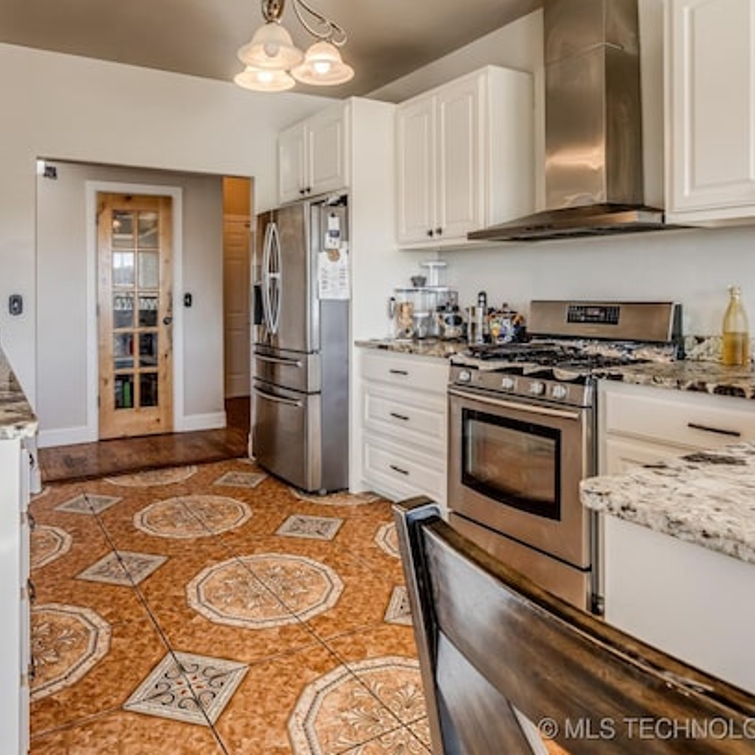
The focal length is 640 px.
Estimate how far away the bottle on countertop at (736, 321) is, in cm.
244.3
